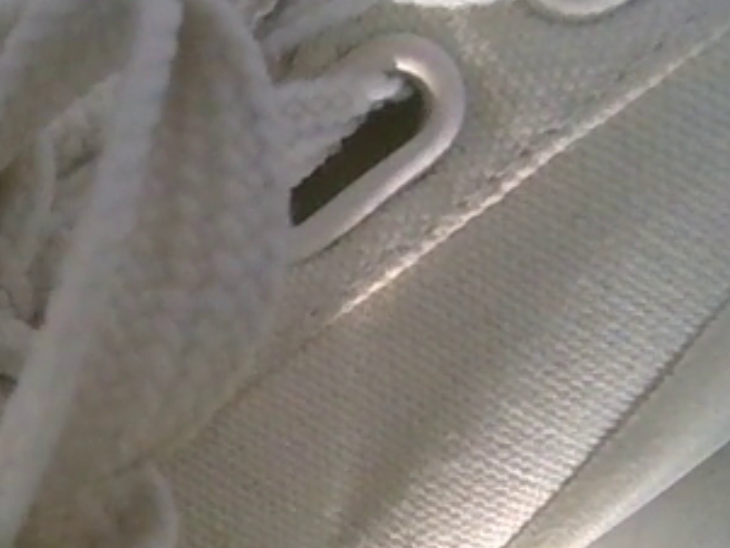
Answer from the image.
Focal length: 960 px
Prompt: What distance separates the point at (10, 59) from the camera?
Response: Approx. 5.9 cm

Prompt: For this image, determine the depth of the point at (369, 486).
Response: Approx. 8.9 cm

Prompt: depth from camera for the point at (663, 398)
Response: Approx. 8.5 cm

